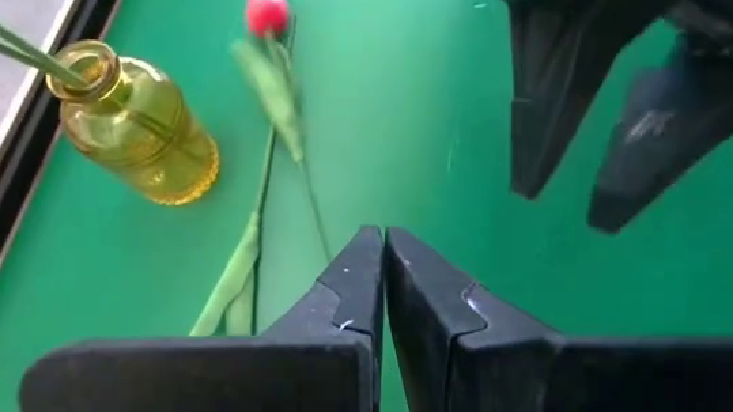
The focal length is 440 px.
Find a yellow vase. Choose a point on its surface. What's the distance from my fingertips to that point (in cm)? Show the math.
Where the fingertips would meet: at (382, 248), depth ~ 11.0 cm
Yellow vase: at (129, 124), depth ~ 22.9 cm
Ahead = object depth - fingertip depth = 22.9 - 11.0 = 11.9 cm
Right of the fingertips ~ -12.0 cm
Down from the fingertips ~ -4.4 cm
Straight-line distance = sqrt(ahead**2 + right**2 + down**2) = sqrt(11.9**2 + (-12.0)**2 + (-4.4)**2) = 17.5 cm
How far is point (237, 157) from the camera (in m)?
0.33
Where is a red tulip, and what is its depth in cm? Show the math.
Position in the image: (265, 12)
Edge pixels: (245, 10), (288, 10)
Span in the image = 288 - 245 = 43 px
True span ~ 3.5 cm
Depth = focal length * true span / span in the image = 440 * 3.5 / 43 = 35.8 cm
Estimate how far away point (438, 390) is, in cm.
6.5
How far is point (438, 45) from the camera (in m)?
0.36
